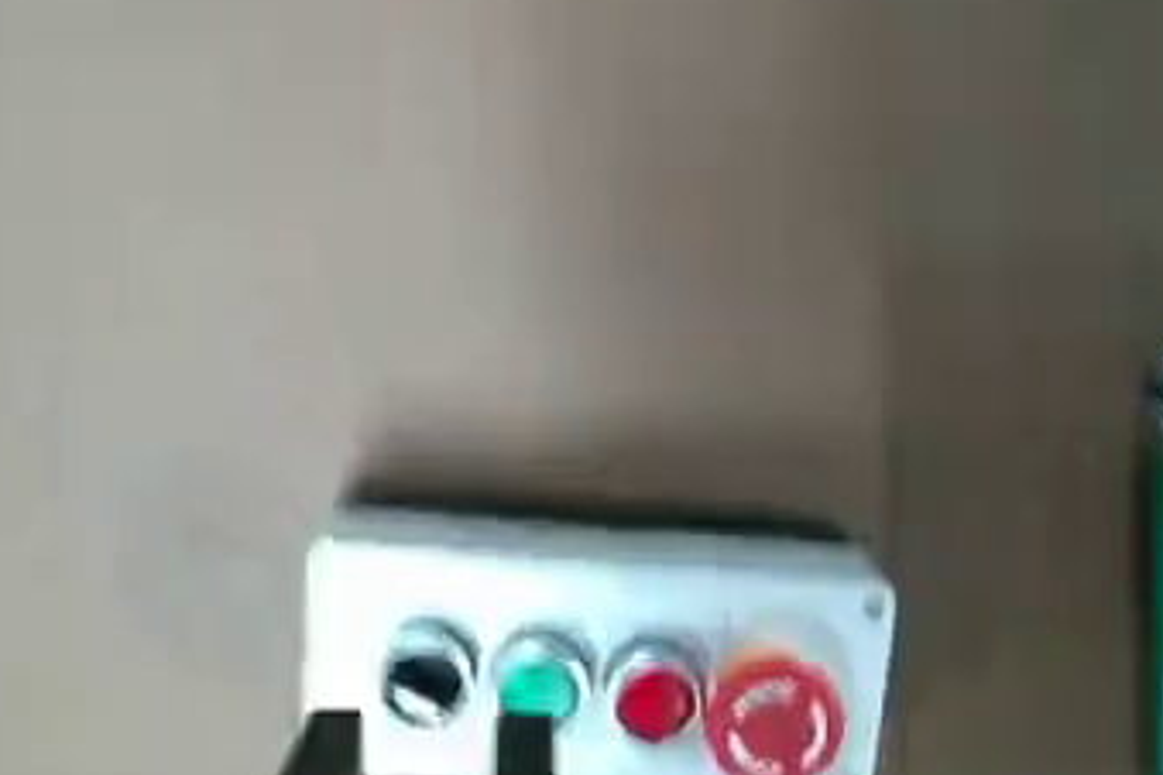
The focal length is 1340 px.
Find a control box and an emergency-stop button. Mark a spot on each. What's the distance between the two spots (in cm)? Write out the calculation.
Control box: at (708, 660), depth: about 38.5 cm
Emergency-stop button: at (777, 718), depth: about 36.8 cm
Gap in the image plane: about 2.1 cm
Depth gap = 38.5 - 36.8 = 1.7 cm
Total distance = sqrt(gap in the image plane^2 + depth gap^2) = sqrt(2.1^2 + 1.7^2) = 2.7 cm
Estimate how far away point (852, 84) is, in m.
0.423
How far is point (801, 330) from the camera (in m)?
0.437
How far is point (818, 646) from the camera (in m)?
0.385
